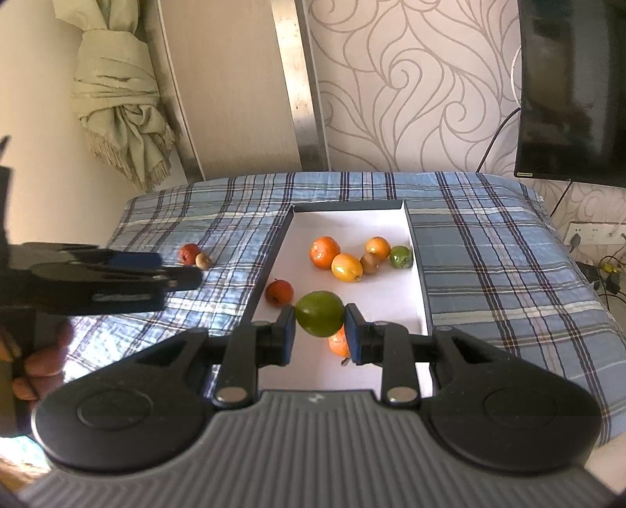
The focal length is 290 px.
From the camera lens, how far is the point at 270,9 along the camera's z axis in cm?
46.1

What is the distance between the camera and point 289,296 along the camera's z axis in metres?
0.32

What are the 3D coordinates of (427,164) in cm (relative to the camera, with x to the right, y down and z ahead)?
(27.0, -18.6, 65.9)

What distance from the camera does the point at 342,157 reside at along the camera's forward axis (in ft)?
2.29

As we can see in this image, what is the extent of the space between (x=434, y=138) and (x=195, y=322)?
0.62 m

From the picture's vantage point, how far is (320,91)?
0.60m

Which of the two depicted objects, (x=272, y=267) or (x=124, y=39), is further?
(x=124, y=39)

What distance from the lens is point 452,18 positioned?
1.426ft

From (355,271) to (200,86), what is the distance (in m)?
0.58

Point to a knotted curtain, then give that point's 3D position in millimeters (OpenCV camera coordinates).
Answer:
(117, 93), at (-462, -340, 492)

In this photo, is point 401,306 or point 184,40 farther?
point 184,40

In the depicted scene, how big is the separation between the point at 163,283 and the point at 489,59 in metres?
0.71

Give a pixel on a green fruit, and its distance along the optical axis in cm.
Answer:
[320,313], 13.3 cm

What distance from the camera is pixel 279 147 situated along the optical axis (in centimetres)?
65.6

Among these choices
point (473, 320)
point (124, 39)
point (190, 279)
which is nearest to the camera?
point (190, 279)

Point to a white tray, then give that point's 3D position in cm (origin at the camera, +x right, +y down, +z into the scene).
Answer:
(348, 218), at (4.7, -3.2, 43.2)

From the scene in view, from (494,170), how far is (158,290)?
0.74m

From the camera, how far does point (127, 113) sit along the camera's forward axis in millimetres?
541

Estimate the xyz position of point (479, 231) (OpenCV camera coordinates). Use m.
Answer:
(0.240, -0.013, 0.384)

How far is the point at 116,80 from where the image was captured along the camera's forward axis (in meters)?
0.47
